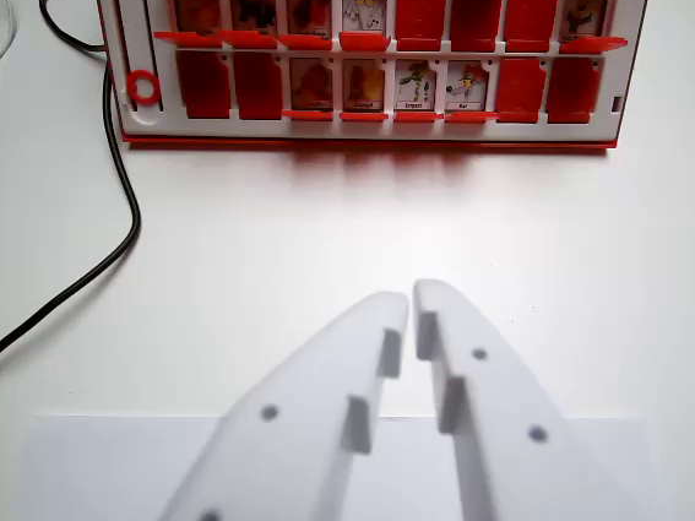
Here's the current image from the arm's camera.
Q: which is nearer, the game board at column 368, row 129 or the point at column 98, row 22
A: the game board at column 368, row 129
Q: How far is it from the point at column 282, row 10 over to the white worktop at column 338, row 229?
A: 128 mm
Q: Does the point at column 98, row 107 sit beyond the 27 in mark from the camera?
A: no
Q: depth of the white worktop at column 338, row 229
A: 249 mm
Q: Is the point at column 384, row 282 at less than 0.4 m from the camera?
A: yes
